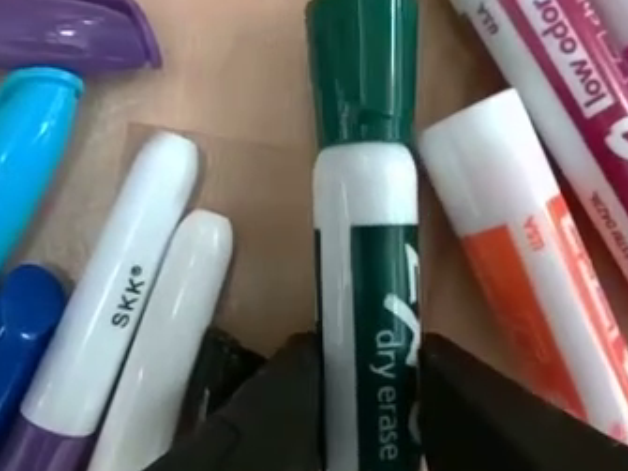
Depth reading at the green-capped dry-erase marker at (364, 267)?
The depth is 3.6 inches.

What's the z-distance of the orange marker at (548, 286) from the camera?
Its depth is about 3.7 inches.

Less than 8 inches from the camera: is that where pixel (604, 79) is?
yes

